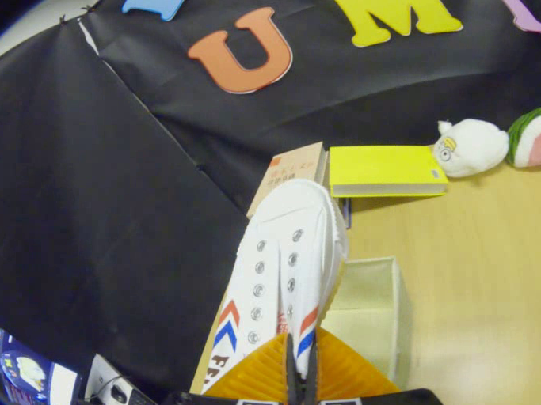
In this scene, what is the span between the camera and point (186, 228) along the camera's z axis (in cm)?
96.0

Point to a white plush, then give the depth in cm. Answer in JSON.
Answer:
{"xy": [470, 147], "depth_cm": 42.3}

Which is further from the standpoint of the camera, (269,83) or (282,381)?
(269,83)

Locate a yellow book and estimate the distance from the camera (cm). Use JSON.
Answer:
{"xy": [387, 170], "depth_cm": 53.2}

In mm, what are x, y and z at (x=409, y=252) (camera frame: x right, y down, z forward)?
(266, 107, 429)

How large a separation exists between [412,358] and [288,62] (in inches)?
35.30

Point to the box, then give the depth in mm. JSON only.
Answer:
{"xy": [379, 306], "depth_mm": 363}

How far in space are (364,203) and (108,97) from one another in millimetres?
1016

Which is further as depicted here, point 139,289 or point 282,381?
point 139,289

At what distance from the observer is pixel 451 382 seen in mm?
193

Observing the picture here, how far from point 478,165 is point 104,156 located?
1.11 m

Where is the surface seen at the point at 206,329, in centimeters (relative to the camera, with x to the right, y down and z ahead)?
(-28.8, 59.7, 92.2)

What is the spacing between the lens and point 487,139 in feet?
1.31

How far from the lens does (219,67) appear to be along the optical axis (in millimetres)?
749

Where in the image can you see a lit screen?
(36, 381)

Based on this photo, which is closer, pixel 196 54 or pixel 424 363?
pixel 424 363

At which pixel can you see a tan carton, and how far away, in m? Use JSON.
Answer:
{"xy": [295, 168], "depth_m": 0.654}

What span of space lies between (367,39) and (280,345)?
0.83 m

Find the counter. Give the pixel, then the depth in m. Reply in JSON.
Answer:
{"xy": [501, 284], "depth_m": 0.262}

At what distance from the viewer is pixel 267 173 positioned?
2.341 feet

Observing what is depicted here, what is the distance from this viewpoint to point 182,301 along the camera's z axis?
886 millimetres

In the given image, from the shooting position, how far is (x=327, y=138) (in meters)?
0.84

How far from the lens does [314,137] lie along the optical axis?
0.85 metres
